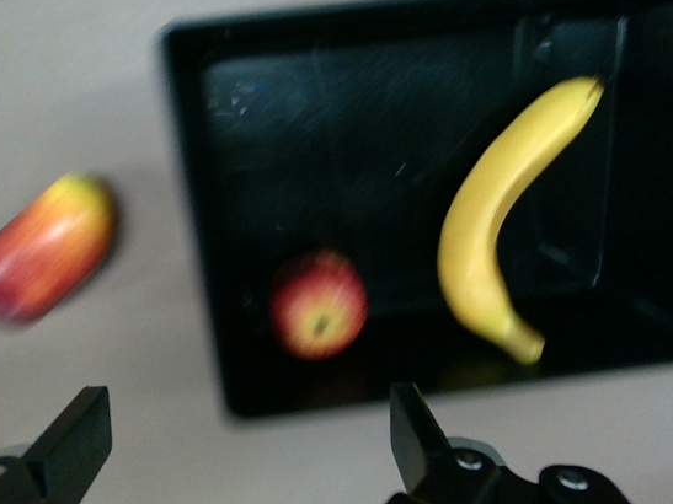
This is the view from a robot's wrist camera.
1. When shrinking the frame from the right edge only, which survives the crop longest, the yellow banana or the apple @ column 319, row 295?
the apple
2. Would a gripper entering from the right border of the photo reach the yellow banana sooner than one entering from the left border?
yes
